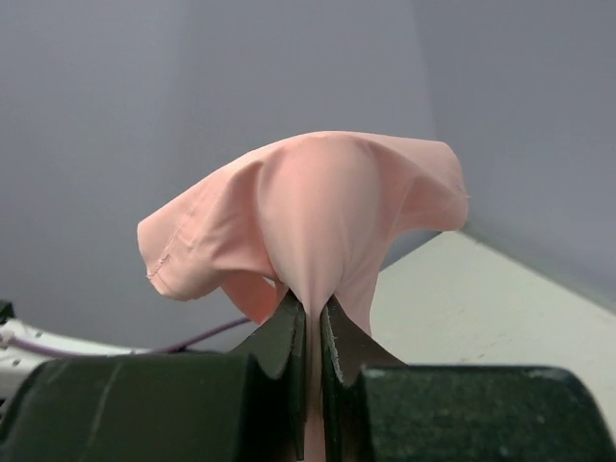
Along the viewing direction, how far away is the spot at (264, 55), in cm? 64.8 centimetres
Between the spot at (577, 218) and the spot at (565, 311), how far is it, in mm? 164 millimetres
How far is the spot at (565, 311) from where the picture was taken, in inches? 25.4 inches
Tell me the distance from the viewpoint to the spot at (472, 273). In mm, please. 791 millimetres
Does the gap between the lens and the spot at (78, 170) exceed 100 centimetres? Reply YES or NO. NO
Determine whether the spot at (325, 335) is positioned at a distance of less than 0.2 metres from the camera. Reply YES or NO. YES
